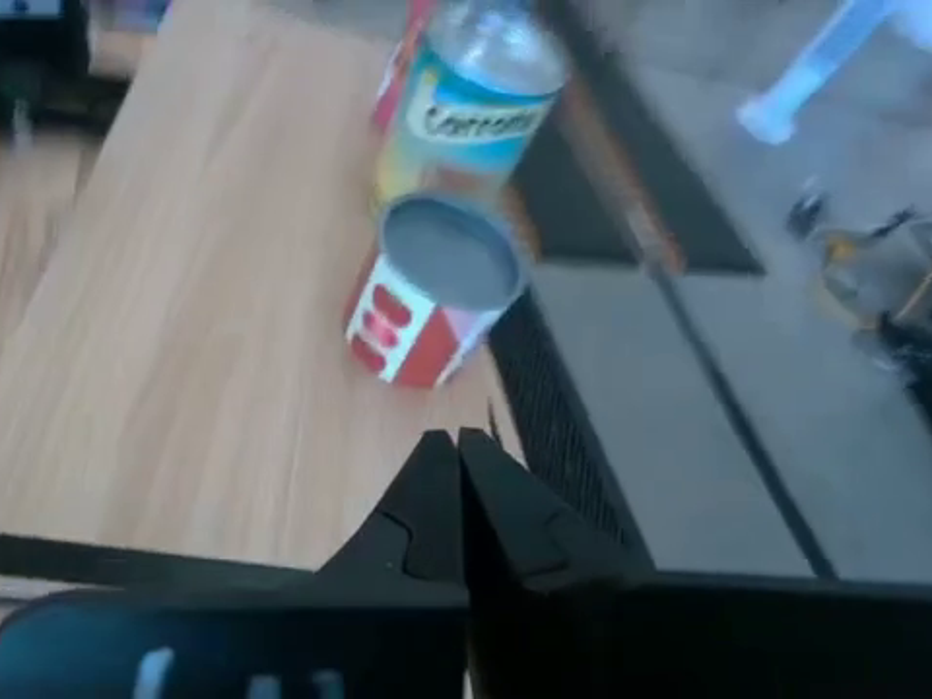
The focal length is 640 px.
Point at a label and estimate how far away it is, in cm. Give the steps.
Position in the image: (463, 125)
Edges: (394, 120), (512, 168)
Size in pixels = √((512 − 394)² + (168 − 120)²) = 127 px
True size ≈ 6.0 cm
Depth = focal length × true size / size in pixels = 640 × 6.0 / 127 = 30.2 cm
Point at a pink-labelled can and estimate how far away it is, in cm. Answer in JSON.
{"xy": [441, 282], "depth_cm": 23.5}
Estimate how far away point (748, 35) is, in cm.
306.8
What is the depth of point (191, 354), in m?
0.25
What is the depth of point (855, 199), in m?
2.66
